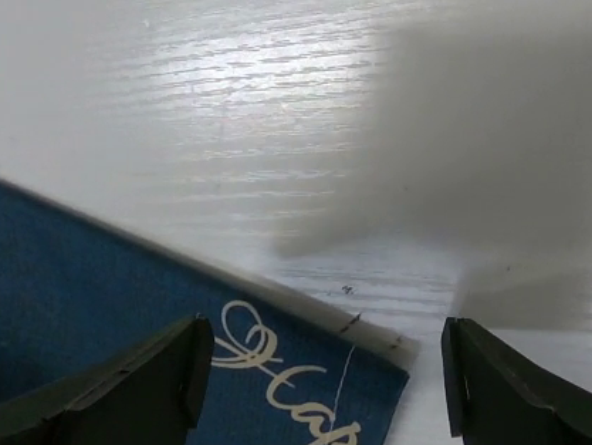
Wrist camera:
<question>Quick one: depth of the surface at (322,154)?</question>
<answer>14.6 cm</answer>
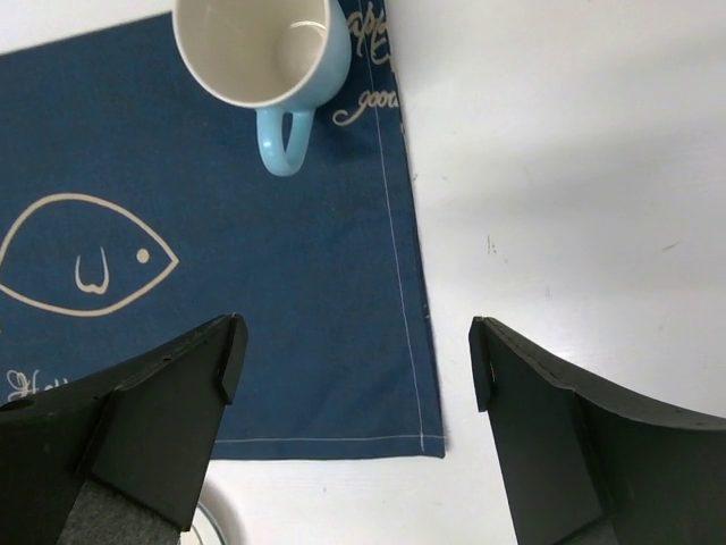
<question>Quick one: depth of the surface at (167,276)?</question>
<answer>37.0 cm</answer>
